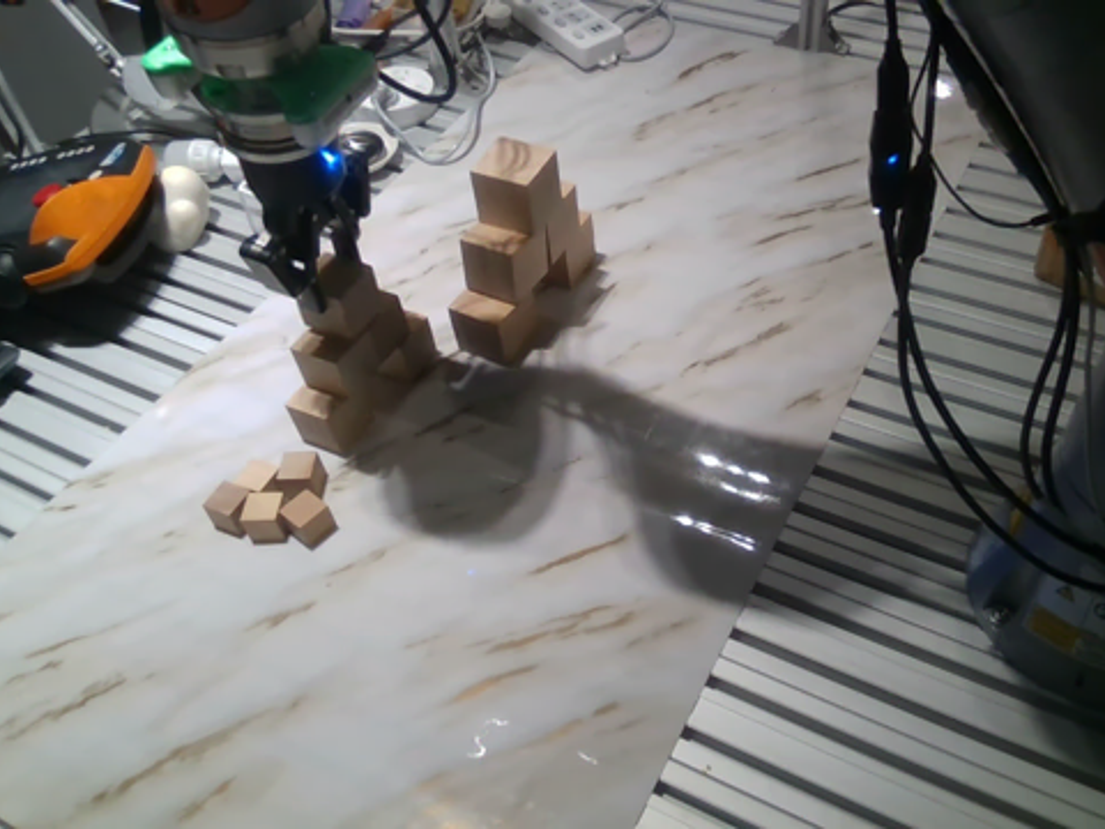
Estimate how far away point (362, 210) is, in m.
0.897
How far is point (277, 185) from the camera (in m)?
0.778
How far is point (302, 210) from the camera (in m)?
0.820
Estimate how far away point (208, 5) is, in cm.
64.2
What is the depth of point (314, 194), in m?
0.792
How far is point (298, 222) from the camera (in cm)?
82.0
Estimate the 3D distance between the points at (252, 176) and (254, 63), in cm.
11.3
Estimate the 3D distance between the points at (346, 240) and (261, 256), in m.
0.113
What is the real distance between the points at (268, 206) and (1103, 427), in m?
0.614
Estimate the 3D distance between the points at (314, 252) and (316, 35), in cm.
19.0
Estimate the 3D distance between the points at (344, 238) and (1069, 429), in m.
0.596
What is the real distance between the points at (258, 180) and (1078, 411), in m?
0.601
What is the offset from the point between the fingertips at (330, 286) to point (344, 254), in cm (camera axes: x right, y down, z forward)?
1.1, -2.8, 0.4
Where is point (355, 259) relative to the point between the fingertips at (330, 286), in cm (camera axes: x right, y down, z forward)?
2.1, -2.4, 0.2
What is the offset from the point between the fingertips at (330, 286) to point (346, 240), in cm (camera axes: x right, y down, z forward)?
1.8, -3.8, -1.3
